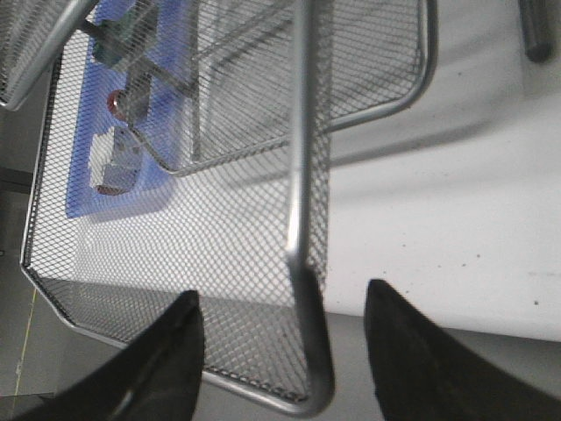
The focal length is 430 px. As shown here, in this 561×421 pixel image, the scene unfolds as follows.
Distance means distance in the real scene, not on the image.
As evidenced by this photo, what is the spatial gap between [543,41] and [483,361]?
16.6 cm

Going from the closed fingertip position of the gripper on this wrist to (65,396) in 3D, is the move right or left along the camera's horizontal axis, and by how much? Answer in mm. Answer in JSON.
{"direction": "left", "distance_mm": 36}

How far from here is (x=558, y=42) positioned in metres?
0.186

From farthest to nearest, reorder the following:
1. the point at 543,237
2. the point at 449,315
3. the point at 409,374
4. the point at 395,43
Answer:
the point at 395,43 → the point at 449,315 → the point at 543,237 → the point at 409,374

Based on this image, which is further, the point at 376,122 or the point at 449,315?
the point at 376,122

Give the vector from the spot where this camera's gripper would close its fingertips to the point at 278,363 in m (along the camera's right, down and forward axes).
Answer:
(-0.003, 0.024, 0.032)

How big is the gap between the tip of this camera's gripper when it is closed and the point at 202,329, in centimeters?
2.3

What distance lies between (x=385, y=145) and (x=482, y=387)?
189 millimetres

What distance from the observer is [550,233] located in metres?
0.175

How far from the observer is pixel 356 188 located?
0.254 m

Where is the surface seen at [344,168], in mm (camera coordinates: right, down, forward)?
(41, -19, 263)

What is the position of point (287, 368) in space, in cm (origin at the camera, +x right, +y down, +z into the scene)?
(0.3, 5.5, 14.2)

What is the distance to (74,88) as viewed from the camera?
319mm

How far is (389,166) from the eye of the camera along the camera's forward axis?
0.783 feet

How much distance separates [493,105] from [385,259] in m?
0.091

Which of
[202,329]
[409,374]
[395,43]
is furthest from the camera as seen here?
[395,43]

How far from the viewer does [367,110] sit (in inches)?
7.78

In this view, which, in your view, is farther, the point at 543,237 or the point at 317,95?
the point at 543,237

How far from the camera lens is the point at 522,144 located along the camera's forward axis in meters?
0.189

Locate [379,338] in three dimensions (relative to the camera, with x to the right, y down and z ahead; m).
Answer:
(0.024, 0.033, 0.103)

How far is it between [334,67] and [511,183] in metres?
0.134

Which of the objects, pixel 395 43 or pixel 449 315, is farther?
pixel 395 43

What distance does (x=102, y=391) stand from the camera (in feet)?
0.225

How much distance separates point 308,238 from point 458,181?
143 millimetres

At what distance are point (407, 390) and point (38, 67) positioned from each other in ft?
0.687

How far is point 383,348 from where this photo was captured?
3.97 inches

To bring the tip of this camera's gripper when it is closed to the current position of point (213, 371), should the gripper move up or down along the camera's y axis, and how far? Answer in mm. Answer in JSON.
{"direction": "down", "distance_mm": 31}
